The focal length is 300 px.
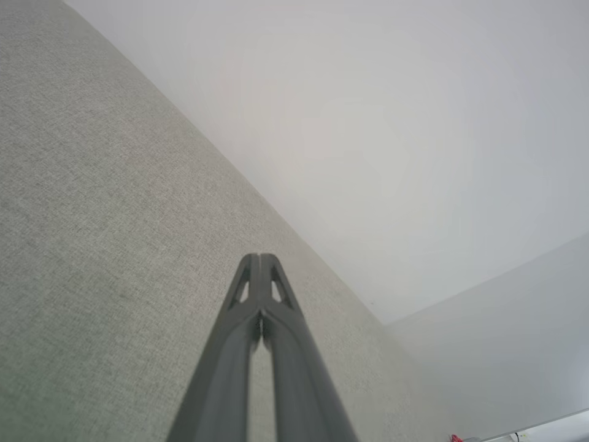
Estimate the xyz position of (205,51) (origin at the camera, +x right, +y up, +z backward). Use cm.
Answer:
(-16.0, 30.9, -52.6)

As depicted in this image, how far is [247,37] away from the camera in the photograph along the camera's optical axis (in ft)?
1.691

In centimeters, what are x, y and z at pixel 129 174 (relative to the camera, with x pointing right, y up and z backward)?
(-14.0, 4.0, -24.3)

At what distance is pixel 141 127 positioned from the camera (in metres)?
0.298

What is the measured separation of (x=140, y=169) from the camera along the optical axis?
0.258 metres

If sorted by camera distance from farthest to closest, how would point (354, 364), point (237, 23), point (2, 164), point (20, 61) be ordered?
point (237, 23) → point (354, 364) → point (20, 61) → point (2, 164)

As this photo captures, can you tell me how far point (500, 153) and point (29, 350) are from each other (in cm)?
73.8

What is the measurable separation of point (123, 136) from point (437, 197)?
2.032 ft

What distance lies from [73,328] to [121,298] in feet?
0.106

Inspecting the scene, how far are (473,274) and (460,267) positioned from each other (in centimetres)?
4.1

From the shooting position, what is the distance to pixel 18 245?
0.147m

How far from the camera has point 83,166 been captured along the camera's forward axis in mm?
208

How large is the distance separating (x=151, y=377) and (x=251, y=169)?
51.4 cm

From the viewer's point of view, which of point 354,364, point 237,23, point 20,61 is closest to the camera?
point 20,61

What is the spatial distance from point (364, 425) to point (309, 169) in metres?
0.458

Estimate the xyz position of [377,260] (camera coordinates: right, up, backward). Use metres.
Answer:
(0.204, -0.097, -0.772)

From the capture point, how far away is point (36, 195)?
0.168 metres

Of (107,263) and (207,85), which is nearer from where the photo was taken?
(107,263)

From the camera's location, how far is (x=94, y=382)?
146 millimetres

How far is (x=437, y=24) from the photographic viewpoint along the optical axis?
480 mm

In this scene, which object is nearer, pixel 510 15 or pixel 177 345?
pixel 177 345

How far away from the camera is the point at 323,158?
2.078ft

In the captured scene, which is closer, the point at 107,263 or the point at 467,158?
the point at 107,263
